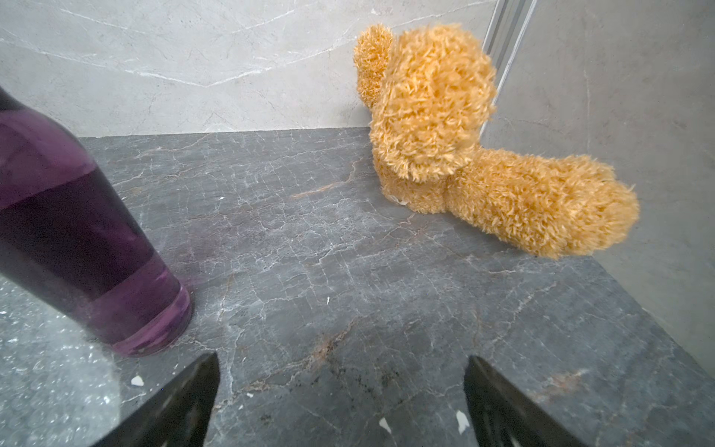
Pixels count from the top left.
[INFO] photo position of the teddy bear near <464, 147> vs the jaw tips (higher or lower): higher
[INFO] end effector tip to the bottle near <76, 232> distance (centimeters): 13.1
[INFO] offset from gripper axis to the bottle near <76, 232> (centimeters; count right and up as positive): -12.2, 3.5
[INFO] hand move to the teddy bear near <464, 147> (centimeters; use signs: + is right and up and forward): 6.4, 6.2, 7.8
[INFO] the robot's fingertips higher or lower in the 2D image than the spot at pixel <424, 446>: higher
